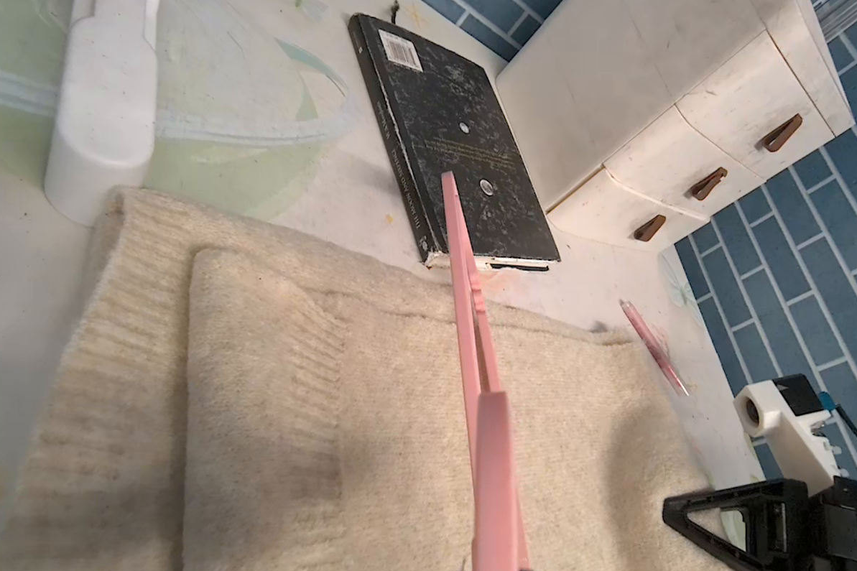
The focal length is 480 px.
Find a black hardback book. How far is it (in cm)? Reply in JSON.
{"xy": [443, 124], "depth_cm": 40.0}
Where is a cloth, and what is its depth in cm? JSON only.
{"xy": [232, 549], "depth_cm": 16.8}
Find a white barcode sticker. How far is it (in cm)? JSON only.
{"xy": [400, 52], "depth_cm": 40.4}
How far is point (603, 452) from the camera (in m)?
0.368
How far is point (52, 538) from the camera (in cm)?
14.8
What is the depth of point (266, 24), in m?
0.336
